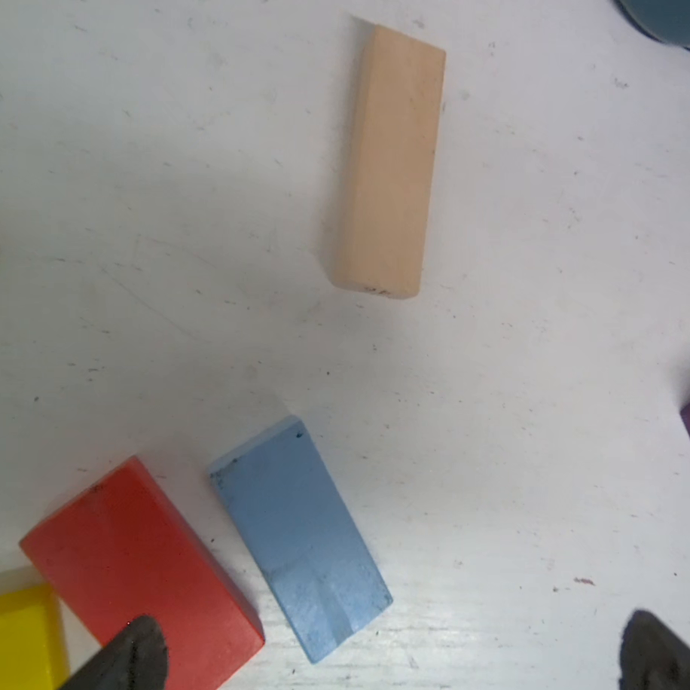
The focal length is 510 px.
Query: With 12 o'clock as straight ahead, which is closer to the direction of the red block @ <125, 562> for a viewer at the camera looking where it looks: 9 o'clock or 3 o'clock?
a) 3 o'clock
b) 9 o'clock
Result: b)
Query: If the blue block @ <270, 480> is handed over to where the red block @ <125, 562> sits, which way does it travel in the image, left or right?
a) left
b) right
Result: a)
